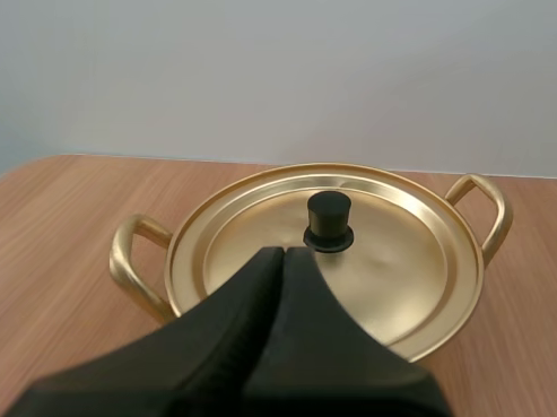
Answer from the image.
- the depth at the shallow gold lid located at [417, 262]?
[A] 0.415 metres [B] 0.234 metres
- B
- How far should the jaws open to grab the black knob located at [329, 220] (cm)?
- 2.0 centimetres
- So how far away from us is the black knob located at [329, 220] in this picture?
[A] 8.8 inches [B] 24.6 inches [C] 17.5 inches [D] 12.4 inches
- A
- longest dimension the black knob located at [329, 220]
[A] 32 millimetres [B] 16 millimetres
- A
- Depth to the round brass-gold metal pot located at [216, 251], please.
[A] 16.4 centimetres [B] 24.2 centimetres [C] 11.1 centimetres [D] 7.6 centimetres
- B
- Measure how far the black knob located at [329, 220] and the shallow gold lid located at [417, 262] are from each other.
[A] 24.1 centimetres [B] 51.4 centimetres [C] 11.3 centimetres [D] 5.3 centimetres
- D
